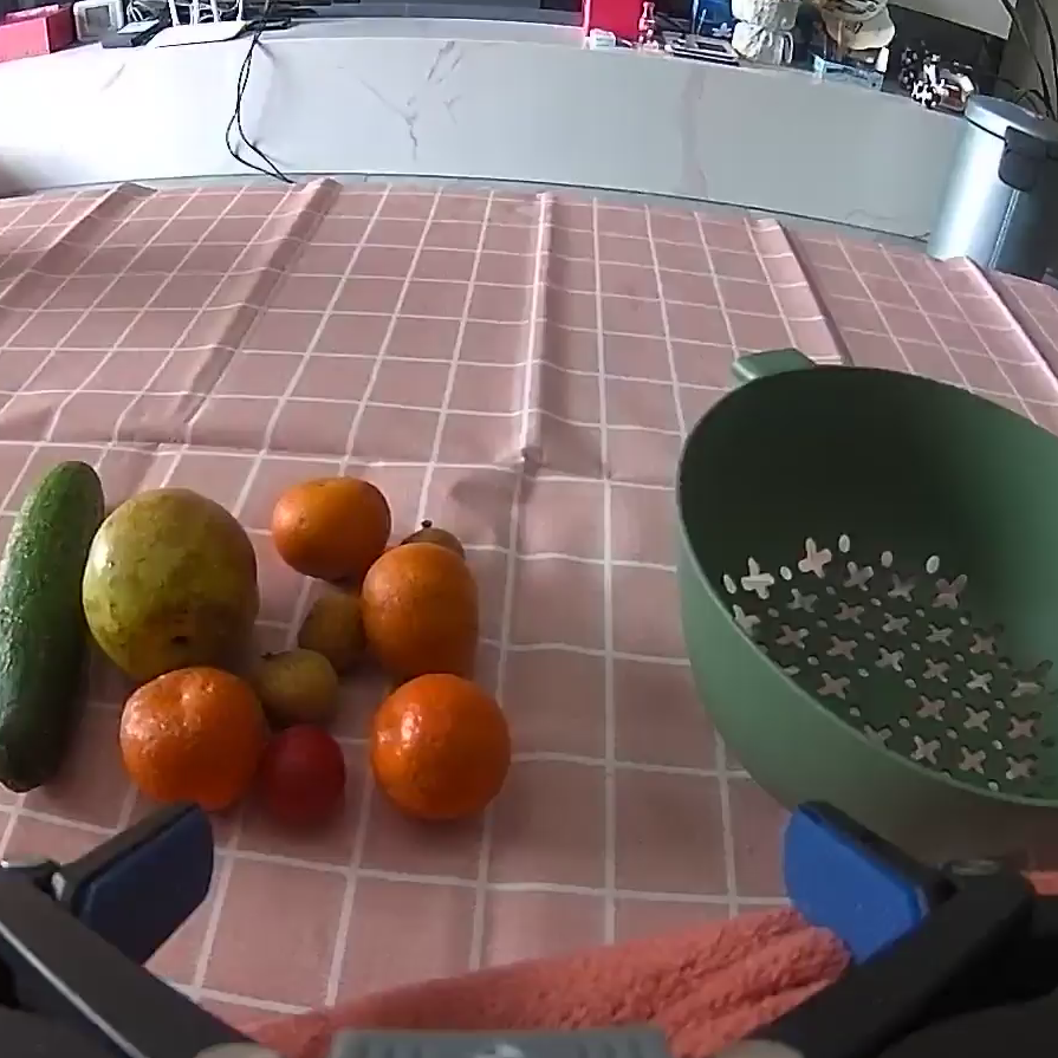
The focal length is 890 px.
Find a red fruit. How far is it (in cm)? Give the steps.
Pixel: (300, 772)
Edges: (301, 725), (301, 826)
Size in the image = 826 - 725 = 101 px
Physical size: about 3.2 cm
Depth = focal length * physical size / size in the image = 890 * 3.2 / 101 = 28.2 cm
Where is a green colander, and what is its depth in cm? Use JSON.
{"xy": [938, 633], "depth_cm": 34.1}
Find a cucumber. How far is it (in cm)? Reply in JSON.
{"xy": [38, 628], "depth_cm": 27.8}
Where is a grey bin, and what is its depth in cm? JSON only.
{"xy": [1010, 206], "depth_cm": 129.2}
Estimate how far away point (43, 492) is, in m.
0.323
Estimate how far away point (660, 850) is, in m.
0.272
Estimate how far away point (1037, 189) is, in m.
1.248
